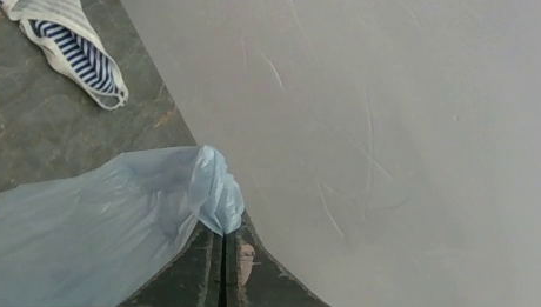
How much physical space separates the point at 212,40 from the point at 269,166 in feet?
0.727

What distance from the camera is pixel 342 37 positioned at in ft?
2.329

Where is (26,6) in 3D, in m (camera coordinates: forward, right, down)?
(0.622, -0.312, -0.188)

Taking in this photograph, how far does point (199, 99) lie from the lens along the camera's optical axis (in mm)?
848

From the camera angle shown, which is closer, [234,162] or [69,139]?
[69,139]

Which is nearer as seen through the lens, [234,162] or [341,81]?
[341,81]

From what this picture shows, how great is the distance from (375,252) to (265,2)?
411 millimetres

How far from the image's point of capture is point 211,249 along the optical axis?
10.4cm

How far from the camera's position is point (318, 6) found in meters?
0.712

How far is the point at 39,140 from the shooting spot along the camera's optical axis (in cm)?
59.0

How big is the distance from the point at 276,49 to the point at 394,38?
17.3 centimetres

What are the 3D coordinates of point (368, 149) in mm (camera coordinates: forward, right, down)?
(745, 139, -5)

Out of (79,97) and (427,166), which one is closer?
(79,97)

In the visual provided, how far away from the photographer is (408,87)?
693mm

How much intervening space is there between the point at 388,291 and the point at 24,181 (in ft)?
1.822

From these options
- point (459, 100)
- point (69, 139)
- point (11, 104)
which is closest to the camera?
point (11, 104)

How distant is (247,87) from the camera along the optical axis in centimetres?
80.2

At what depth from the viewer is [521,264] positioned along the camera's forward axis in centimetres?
70.4

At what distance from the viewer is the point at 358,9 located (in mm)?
690

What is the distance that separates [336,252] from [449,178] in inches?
8.61

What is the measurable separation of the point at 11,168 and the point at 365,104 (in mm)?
467

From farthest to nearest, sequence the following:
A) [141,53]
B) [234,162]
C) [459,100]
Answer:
1. [234,162]
2. [141,53]
3. [459,100]

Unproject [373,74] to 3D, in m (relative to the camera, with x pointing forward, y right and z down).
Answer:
(0.709, 0.139, -0.108)
